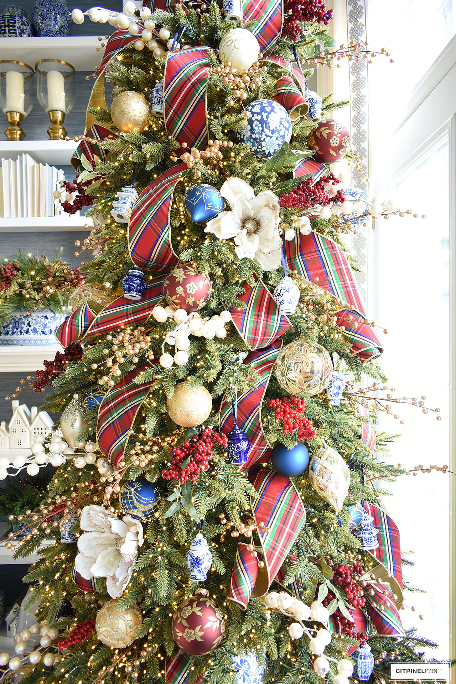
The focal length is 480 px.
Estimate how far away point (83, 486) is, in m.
0.922
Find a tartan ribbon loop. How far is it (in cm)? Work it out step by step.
Position in the image: (273, 540)
Endpoints: (244, 608), (286, 477)
Span in the image = sqrt((286 - 244)^2 + (608 - 477)^2) = 138 px
Physical span: about 23.5 cm
Depth = focal length * physical span / span in the image = 480 * 23.5 / 138 = 81.7 cm
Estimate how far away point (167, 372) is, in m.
0.808
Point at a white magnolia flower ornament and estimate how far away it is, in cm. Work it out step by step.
Position in the image: (108, 548)
Endpoints: (102, 506), (115, 598)
Span in the image = sqrt((115 - 102)^2 + (598 - 506)^2) = 93 px
Physical span: about 16.3 cm
Depth = focal length * physical span / span in the image = 480 * 16.3 / 93 = 84.1 cm
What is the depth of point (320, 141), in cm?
92.5
